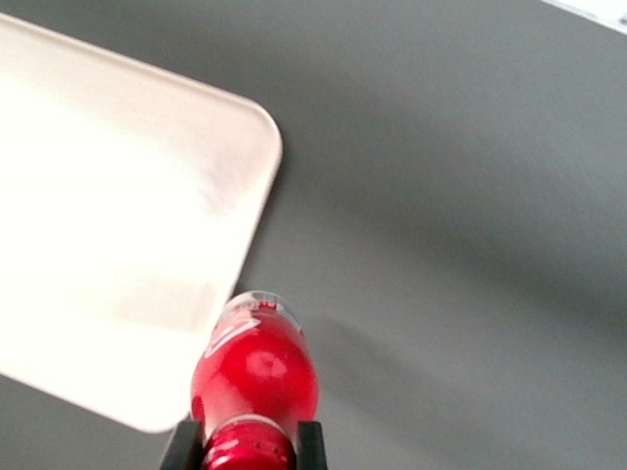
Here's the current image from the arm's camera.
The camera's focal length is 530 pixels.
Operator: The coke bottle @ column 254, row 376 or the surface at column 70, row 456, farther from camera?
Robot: the surface at column 70, row 456
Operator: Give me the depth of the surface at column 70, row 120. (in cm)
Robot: 40.6 centimetres
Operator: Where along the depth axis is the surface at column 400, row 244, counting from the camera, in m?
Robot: 0.408 metres
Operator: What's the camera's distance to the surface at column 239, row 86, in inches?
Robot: 16.0 inches
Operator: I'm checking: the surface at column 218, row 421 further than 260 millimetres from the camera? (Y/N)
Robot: N
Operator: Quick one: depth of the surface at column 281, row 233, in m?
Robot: 0.408 metres
